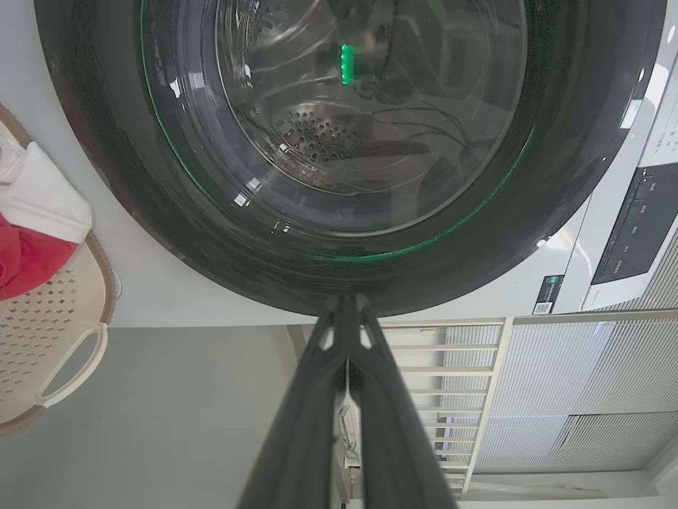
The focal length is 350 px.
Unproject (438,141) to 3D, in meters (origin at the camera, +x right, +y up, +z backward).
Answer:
(0.101, 0.114, -0.343)

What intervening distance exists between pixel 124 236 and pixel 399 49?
0.38 m

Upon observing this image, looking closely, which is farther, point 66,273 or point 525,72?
point 66,273

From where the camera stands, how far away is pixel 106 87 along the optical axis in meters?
0.28

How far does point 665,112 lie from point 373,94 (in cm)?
27.3

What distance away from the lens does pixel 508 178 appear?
1.067 feet

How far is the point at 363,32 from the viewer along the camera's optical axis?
1.027 ft

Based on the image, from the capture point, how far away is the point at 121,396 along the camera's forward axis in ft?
2.06

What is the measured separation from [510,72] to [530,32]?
0.03m

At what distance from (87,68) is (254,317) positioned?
0.34 meters

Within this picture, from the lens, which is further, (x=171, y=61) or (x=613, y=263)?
(x=613, y=263)

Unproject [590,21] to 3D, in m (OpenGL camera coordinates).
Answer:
(0.189, 0.175, -0.240)

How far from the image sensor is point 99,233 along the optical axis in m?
0.42

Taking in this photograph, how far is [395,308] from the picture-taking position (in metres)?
0.40

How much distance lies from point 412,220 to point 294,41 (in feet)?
0.70

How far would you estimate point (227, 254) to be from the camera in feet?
1.25

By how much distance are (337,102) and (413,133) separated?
85 millimetres

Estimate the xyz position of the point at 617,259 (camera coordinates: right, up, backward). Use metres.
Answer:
(0.336, -0.007, -0.399)

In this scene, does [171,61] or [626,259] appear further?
[626,259]

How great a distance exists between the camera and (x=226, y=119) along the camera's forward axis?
345mm

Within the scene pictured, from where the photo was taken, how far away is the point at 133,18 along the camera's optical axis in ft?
0.85
